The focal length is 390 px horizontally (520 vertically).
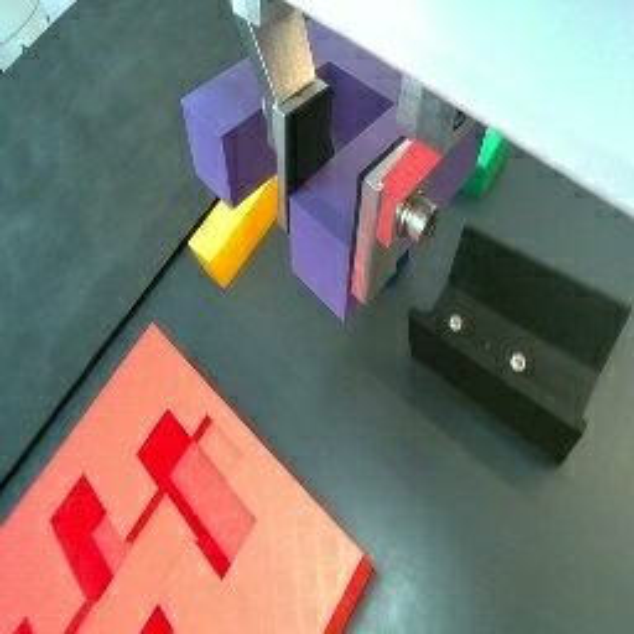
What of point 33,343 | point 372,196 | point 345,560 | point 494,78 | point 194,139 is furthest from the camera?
point 33,343

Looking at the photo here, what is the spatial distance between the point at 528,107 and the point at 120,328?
1.445 feet

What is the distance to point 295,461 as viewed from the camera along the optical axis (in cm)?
31.3

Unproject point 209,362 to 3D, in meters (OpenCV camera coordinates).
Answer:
(-0.097, 0.031, 0.376)

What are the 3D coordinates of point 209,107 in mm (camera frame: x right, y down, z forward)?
(-48, -76, 184)

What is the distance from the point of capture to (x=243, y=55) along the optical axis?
47.0cm

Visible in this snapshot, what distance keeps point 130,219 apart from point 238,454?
0.843 ft

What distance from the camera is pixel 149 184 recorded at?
430 millimetres

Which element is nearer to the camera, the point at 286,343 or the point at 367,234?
the point at 367,234

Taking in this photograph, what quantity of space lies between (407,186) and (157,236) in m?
0.378

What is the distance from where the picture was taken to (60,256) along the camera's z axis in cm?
39.6

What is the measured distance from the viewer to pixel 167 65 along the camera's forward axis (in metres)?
0.435

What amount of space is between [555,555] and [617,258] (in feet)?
0.615

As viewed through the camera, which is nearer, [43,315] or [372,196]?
[372,196]

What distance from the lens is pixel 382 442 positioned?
0.988ft

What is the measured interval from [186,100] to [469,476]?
0.254 metres

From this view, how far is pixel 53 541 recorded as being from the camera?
0.281 m

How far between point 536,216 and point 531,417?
0.160 meters

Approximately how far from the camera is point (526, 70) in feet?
0.199

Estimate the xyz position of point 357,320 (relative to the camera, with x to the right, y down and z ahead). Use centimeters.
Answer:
(4.4, 0.1, 35.0)

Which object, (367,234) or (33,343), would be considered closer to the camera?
(367,234)

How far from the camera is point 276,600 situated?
0.743 ft

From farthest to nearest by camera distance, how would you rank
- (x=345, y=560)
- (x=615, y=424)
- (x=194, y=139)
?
1. (x=615, y=424)
2. (x=345, y=560)
3. (x=194, y=139)
